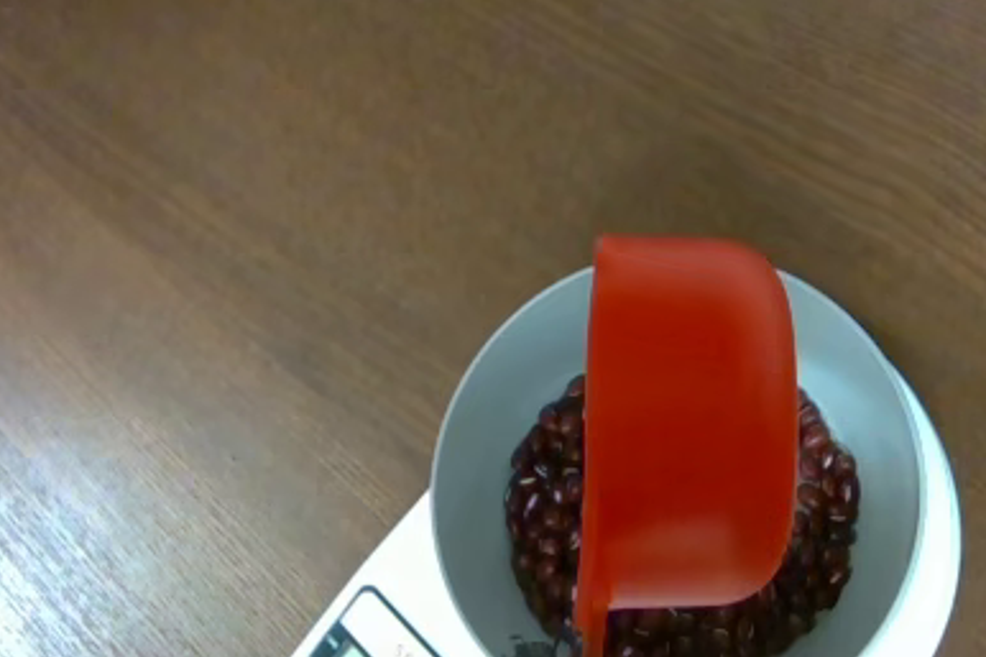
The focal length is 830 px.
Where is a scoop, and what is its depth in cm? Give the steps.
Position in the image: (690, 338)
Edge pixels: (585, 452), (794, 462)
Apparent size = sqrt((794 - 585)**2 + (462 - 452)**2) = 209 px
Real size ~ 2.7 cm
Distance = focal length * real size / apparent size = 830 * 2.7 / 209 = 10.7 cm
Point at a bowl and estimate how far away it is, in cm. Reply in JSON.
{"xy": [532, 359], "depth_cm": 23.2}
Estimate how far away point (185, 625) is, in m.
0.312
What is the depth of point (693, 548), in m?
0.105
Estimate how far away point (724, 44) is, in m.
0.334
